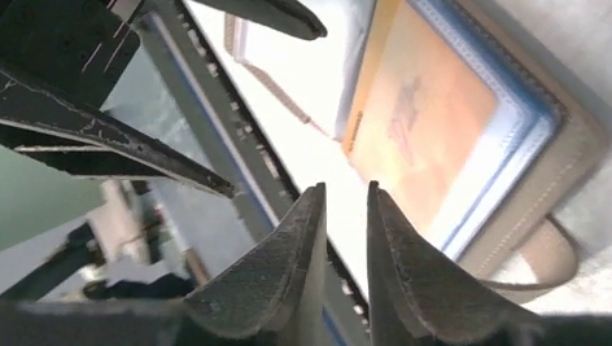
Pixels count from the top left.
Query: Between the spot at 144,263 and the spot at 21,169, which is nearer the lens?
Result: The spot at 144,263.
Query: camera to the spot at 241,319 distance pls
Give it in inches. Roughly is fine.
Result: Approximately 3 inches.
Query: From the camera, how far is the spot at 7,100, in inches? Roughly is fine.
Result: Approximately 6 inches.
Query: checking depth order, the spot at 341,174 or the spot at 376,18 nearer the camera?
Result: The spot at 376,18.
